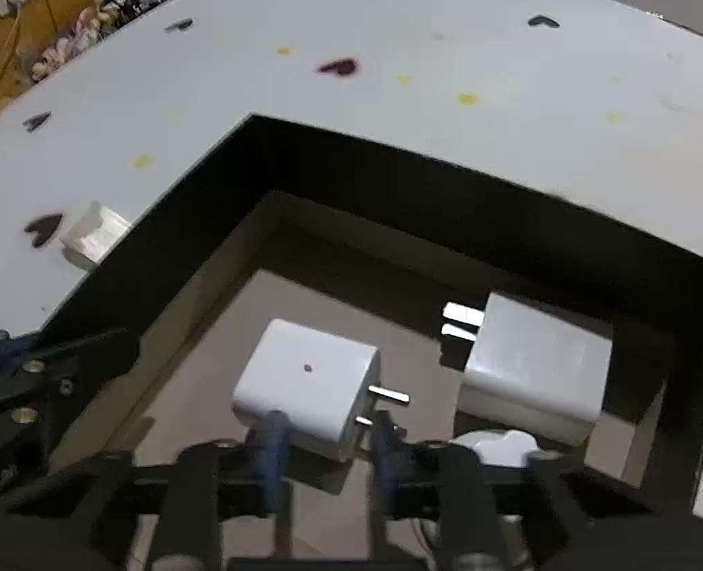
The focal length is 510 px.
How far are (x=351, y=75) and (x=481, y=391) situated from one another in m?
0.271

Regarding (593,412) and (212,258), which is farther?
(212,258)

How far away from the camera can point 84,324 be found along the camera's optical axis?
0.167m

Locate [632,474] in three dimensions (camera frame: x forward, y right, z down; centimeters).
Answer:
(15.6, 10.3, 6.8)

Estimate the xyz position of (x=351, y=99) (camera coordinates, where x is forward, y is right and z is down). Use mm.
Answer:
(335, 1, -127)

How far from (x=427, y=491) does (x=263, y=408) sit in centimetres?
9.3

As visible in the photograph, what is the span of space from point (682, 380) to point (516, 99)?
23.7cm

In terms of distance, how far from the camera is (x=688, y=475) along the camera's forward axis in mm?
108

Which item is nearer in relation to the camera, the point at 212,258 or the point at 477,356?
the point at 477,356

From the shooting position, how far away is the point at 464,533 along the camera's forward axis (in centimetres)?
6.3

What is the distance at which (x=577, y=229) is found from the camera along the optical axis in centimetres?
16.6

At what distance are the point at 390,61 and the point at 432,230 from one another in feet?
0.711

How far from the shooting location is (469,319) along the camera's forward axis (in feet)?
0.634

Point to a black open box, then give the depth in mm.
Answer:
[459,184], 182 mm

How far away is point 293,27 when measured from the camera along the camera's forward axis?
42.2 cm

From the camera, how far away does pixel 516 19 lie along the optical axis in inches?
15.85

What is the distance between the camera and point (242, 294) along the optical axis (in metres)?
0.238
